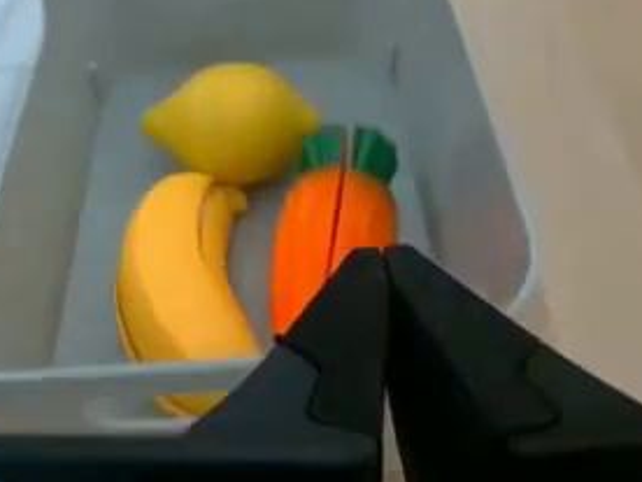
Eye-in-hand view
Operator: Quick one: in the image, is the lemon right of the carrot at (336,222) or left of it? Format: JSON
Robot: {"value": "left"}
Operator: Given the location of the lemon at (233,122), what camera-frame translation (left/right, up/down, forward/back) would bring the banana at (180,317) to it? In cm, please. Roughly is fine. Positive means right and up and forward. Format: JSON
Robot: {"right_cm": 1, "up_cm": 5, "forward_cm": 5}
Operator: With the gripper camera view in mind, would the lemon be wider than 3 cm? Format: JSON
Robot: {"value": true}
Operator: Image-space vertical direction needed to move the carrot onto the banana: up or down? Format: JSON
Robot: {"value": "down"}
